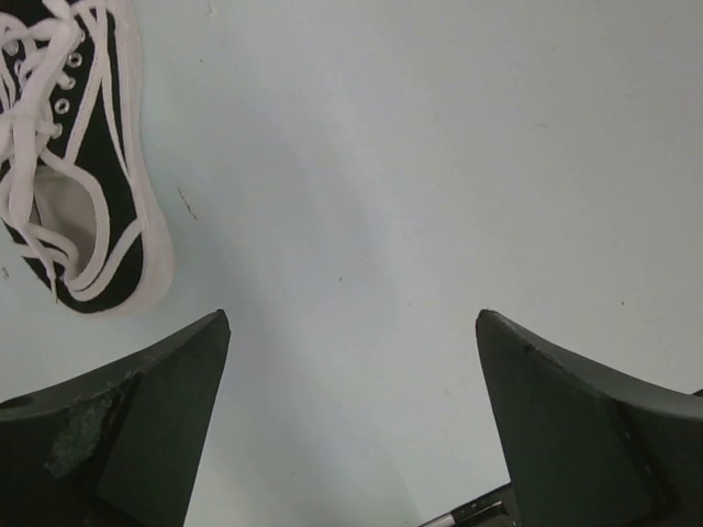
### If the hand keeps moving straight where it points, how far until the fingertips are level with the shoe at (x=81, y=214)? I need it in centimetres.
About 10.6 cm, forward only.

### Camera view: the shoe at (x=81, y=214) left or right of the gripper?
Left!

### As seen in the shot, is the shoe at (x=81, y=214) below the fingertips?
No.

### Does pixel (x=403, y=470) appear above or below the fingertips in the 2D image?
In the 2D image, pixel (x=403, y=470) is below the fingertips.

